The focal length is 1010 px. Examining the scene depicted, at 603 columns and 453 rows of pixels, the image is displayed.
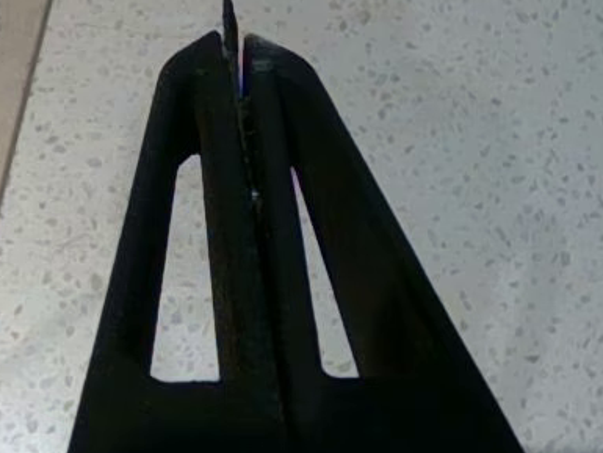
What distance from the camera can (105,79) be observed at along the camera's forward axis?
377 millimetres

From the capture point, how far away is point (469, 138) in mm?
385

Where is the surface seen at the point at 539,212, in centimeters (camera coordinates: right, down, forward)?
(8.2, -0.6, 37.7)

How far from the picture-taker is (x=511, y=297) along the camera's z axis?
1.196 ft

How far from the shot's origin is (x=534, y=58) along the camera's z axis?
0.401 meters

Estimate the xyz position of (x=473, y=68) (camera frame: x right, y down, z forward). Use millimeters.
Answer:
(64, -61, 396)

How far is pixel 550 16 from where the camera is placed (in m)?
0.408

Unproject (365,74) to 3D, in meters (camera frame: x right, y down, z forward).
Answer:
(0.023, -0.059, 0.390)

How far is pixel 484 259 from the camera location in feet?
1.208

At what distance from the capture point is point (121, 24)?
1.263ft

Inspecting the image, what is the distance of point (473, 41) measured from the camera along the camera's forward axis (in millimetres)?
400

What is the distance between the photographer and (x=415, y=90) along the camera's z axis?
0.390 metres
